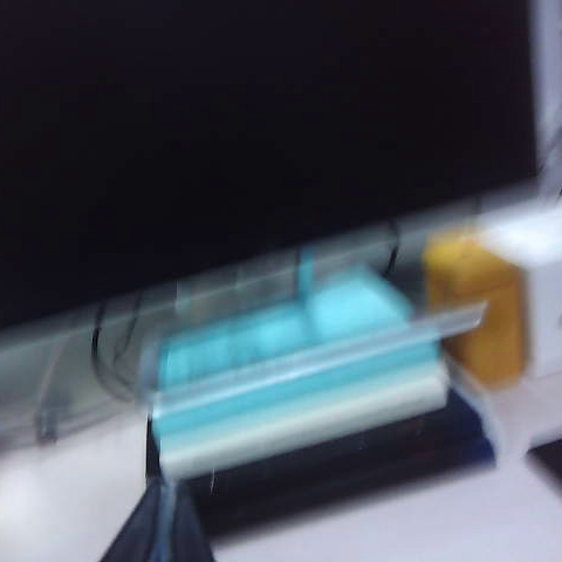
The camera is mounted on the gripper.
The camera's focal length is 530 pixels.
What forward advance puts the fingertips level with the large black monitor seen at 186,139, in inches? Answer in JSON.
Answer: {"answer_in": 15}
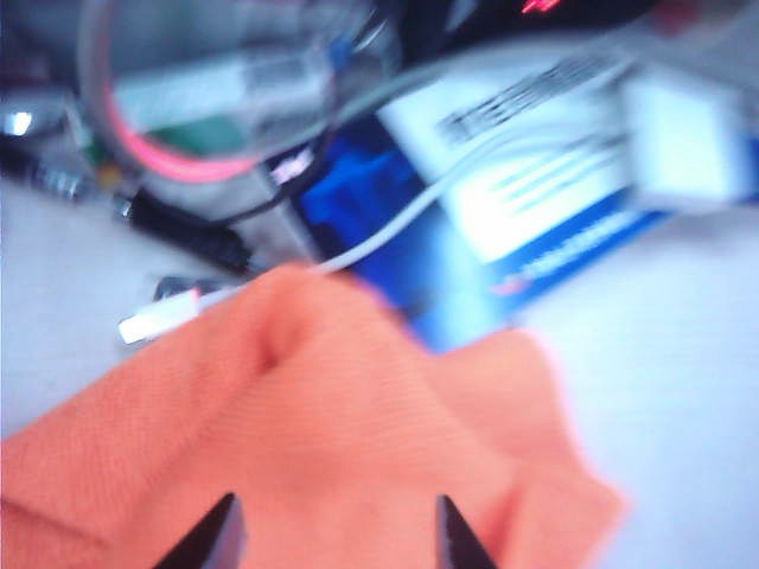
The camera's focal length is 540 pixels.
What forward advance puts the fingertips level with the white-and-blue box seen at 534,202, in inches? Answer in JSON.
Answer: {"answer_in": 5}
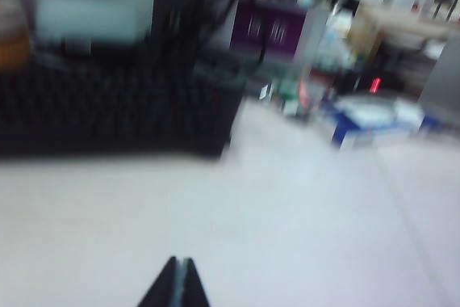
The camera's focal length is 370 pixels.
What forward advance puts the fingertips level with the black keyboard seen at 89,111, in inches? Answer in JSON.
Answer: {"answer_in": 13}
